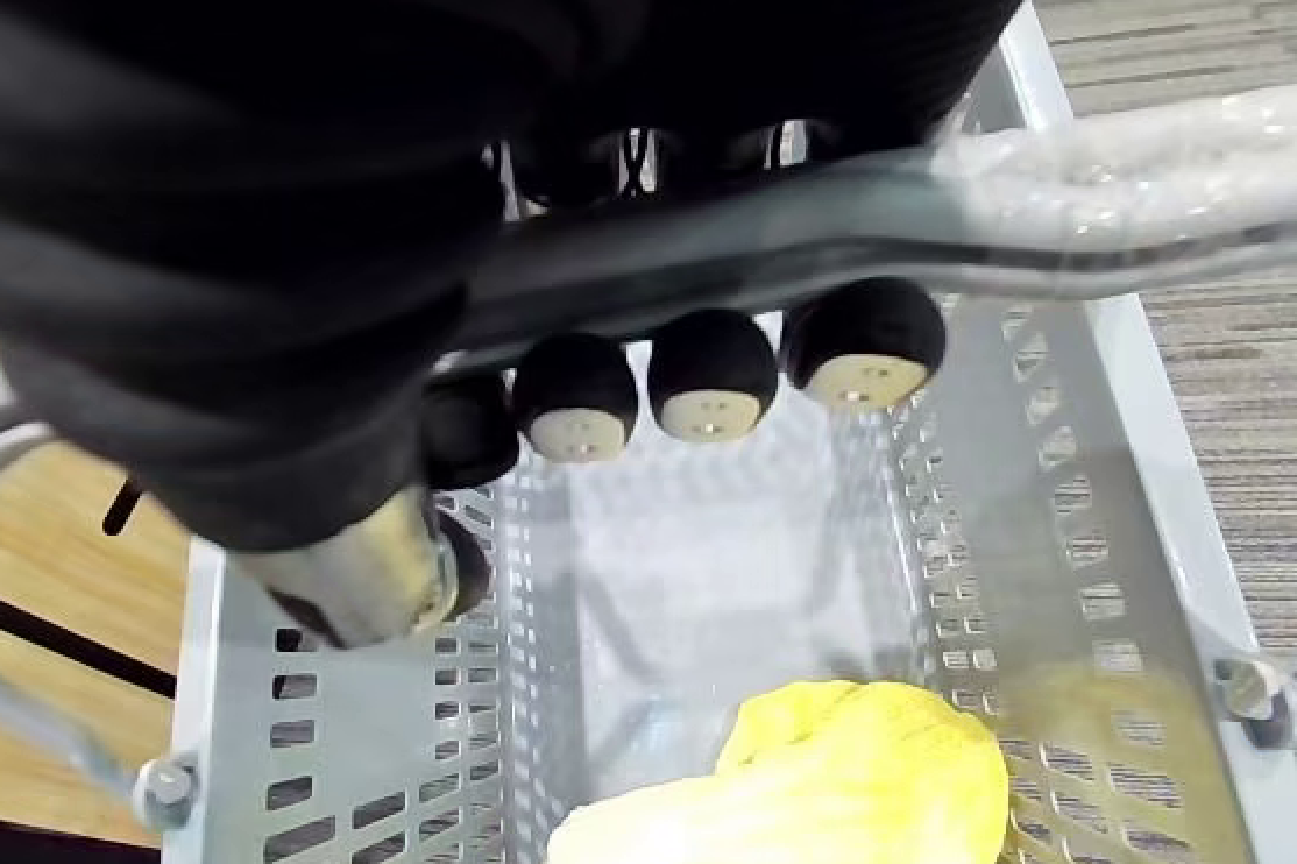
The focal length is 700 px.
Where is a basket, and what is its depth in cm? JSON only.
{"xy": [1004, 546], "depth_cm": 20.7}
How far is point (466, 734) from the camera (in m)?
0.303
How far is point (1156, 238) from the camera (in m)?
0.073
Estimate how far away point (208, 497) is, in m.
0.067
